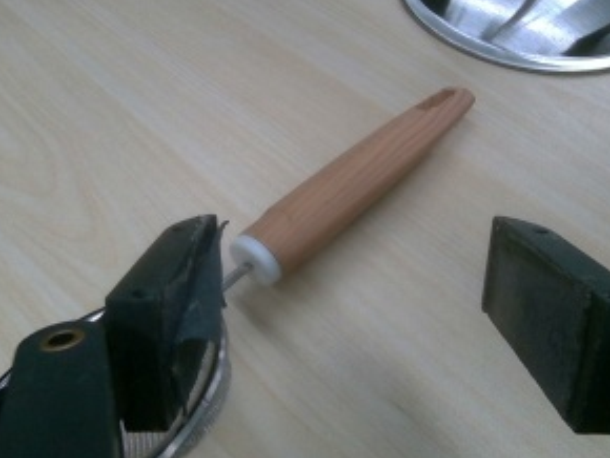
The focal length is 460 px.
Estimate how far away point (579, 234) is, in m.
0.169
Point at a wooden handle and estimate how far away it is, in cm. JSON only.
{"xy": [360, 177], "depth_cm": 15.9}
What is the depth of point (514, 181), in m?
0.182
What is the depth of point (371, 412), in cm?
13.5
